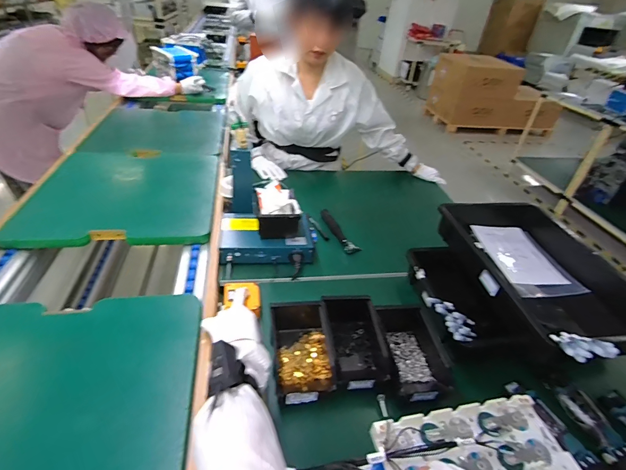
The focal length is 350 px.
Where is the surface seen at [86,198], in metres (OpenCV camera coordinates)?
(-0.690, -0.112, 1.067)

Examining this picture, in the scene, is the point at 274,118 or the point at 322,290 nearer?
the point at 322,290

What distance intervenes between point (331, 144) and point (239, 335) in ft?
2.816

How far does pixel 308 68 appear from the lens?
43.87 inches

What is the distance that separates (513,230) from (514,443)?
631 millimetres

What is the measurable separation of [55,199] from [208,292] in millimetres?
618

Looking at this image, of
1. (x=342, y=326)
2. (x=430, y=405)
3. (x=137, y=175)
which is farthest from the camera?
(x=137, y=175)

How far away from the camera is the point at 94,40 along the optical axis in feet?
4.888

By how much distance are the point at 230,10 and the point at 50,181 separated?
1.897 m

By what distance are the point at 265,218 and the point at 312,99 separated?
50.0 centimetres

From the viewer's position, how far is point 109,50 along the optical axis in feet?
5.219

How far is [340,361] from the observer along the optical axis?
678 mm

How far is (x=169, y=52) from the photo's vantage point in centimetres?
175.1

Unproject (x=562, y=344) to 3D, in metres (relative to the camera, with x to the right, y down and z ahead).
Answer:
(0.387, 0.170, 0.544)

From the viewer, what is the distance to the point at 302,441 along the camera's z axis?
23.02 inches

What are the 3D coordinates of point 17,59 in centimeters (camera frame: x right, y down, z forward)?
(-121.8, -72.0, 144.2)

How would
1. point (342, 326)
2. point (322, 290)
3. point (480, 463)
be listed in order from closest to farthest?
point (480, 463)
point (342, 326)
point (322, 290)

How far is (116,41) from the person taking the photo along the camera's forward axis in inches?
62.50

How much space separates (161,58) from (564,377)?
2073mm

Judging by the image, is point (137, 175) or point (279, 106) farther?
point (137, 175)

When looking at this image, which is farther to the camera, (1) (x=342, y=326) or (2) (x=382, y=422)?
(1) (x=342, y=326)

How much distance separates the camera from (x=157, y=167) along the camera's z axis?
1.303 m

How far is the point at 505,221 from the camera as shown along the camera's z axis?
97.5 cm
